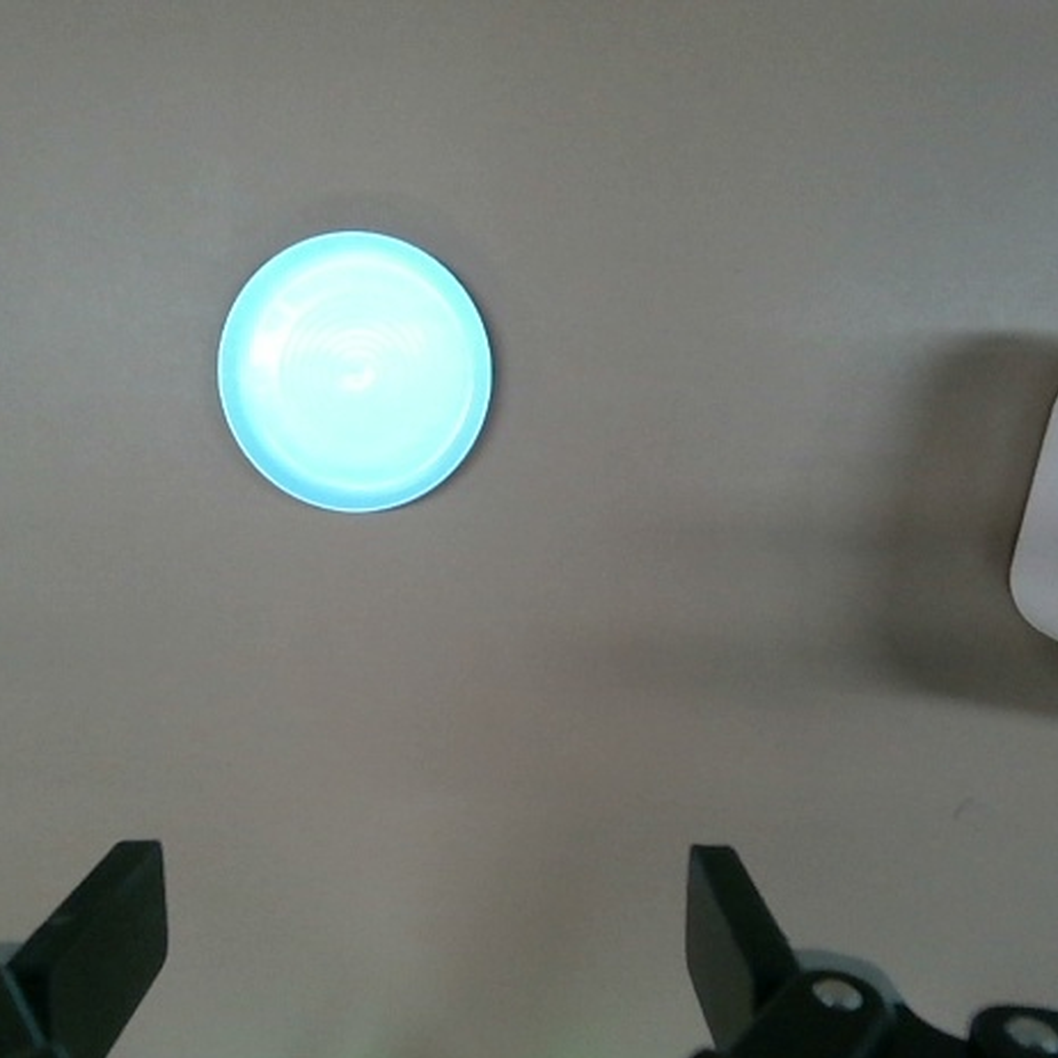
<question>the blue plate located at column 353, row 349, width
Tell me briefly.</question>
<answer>Probably around 18.4 cm.</answer>
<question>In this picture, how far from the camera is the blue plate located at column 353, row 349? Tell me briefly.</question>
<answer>Looks like 60.1 cm.</answer>
